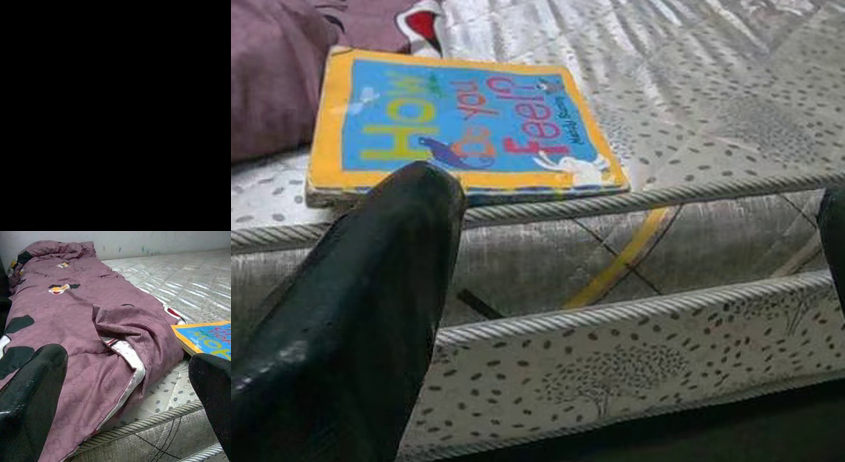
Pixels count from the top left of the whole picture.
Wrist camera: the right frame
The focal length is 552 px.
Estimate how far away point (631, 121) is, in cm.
44.9
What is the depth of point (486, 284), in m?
0.34
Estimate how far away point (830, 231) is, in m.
0.10
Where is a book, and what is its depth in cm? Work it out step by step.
Location: (458, 132)
Endpoints: (316, 127), (596, 123)
Size in pixels = √((596 - 316)² + (127 - 123)²) = 280 px
Physical size ≈ 19.4 cm
Distance from the camera = focal length × physical size / size in pixels = 552 × 19.4 / 280 = 38.2 cm
